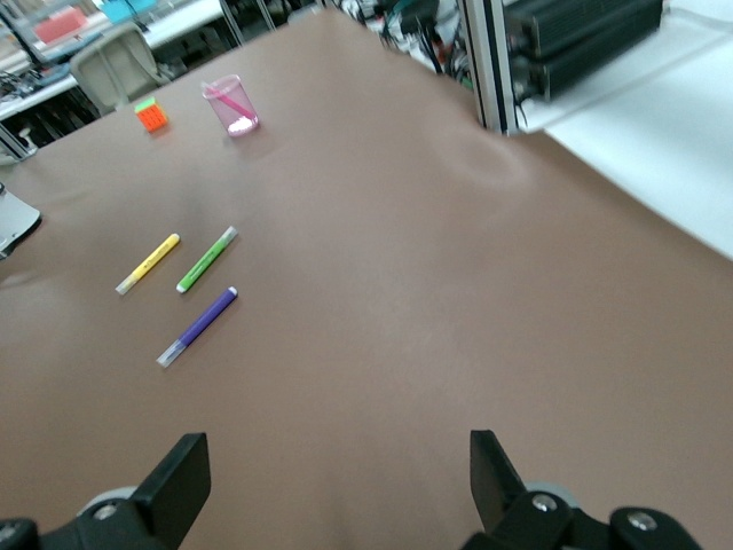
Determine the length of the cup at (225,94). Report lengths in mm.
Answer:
126 millimetres.
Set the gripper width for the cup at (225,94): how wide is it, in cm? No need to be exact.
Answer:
8 centimetres.
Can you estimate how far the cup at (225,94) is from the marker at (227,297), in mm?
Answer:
547 millimetres.
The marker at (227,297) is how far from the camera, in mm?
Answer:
593 millimetres.
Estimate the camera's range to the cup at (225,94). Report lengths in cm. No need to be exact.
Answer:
93 centimetres.
